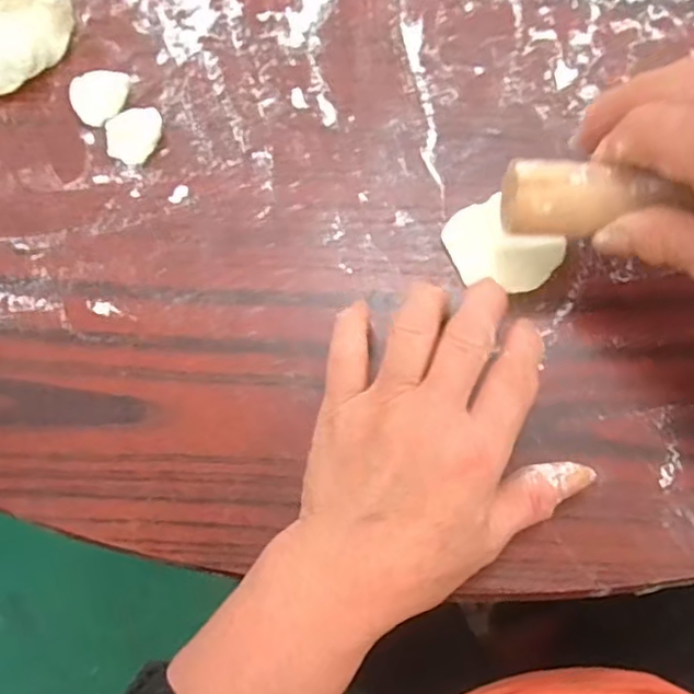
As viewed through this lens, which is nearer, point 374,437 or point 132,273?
point 374,437

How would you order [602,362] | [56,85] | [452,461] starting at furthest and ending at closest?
[56,85]
[602,362]
[452,461]

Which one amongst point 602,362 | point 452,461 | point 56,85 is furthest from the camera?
point 56,85

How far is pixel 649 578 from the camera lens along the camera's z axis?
0.26m

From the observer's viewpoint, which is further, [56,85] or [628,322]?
[56,85]

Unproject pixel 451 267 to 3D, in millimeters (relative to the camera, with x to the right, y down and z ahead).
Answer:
(48, -34, 305)

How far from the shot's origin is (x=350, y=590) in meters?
0.23

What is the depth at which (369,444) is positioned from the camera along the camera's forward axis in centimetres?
24.2

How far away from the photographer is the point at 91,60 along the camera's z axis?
0.36 metres

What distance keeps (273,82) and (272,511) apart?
20.6cm

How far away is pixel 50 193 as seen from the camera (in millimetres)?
336

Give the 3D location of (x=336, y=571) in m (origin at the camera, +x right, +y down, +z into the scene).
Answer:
(-0.003, 0.080, 0.228)

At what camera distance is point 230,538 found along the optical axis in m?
0.28

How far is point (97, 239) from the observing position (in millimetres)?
328

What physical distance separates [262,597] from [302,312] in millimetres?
131

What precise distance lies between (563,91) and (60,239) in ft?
0.81

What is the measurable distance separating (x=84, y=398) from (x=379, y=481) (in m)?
0.15

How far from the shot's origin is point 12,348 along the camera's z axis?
0.32 metres

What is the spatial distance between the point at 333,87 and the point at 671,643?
0.40m

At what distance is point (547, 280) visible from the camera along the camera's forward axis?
300 millimetres

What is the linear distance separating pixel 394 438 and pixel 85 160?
212 millimetres

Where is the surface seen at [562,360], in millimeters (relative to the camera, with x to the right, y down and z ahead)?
(95, 7, 289)

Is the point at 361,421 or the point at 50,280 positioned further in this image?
the point at 50,280
